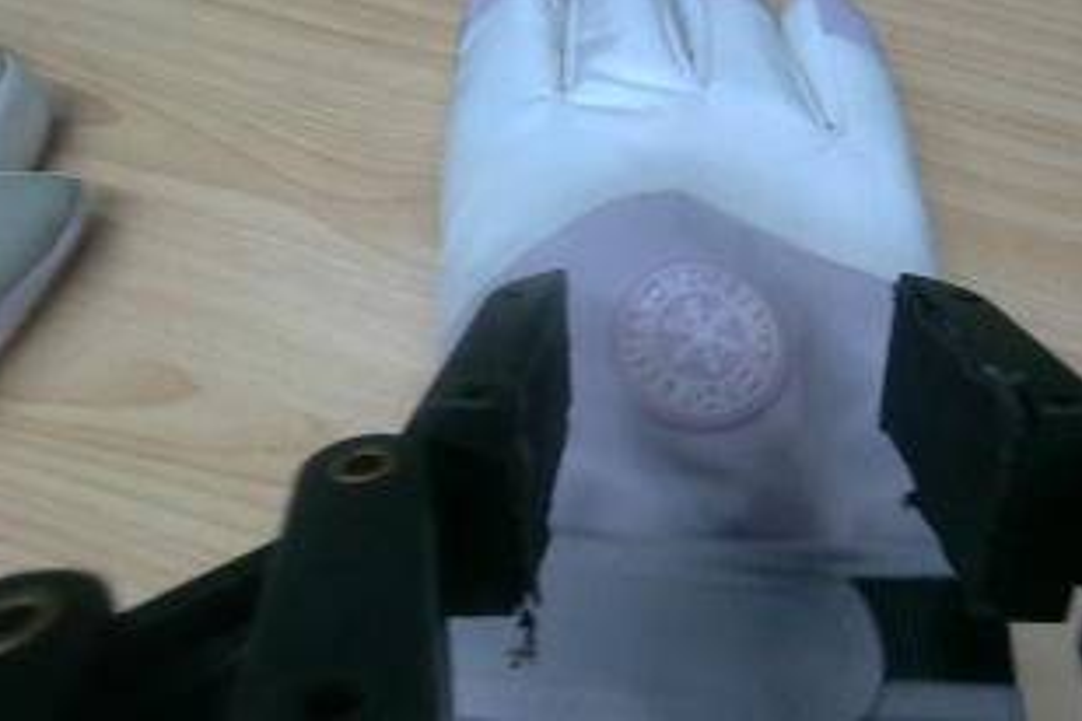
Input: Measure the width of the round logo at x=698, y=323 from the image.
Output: 2.8 cm.
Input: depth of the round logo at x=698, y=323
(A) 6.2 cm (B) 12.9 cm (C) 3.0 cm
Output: (B)
